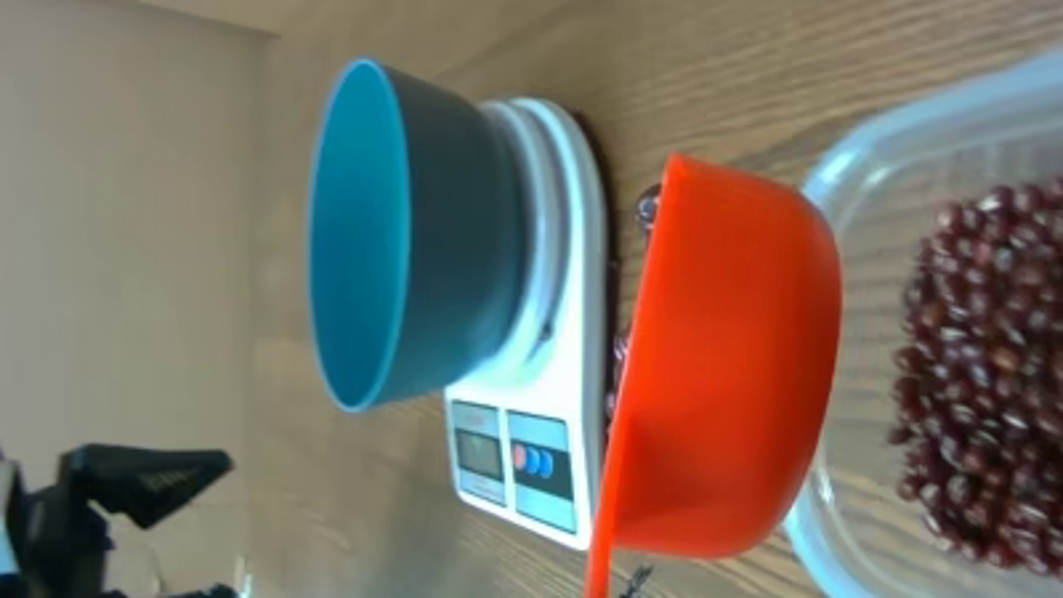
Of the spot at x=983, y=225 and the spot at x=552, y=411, the spot at x=983, y=225 is higher.
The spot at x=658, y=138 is 0 in above the table.
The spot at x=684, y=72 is 0 in above the table.
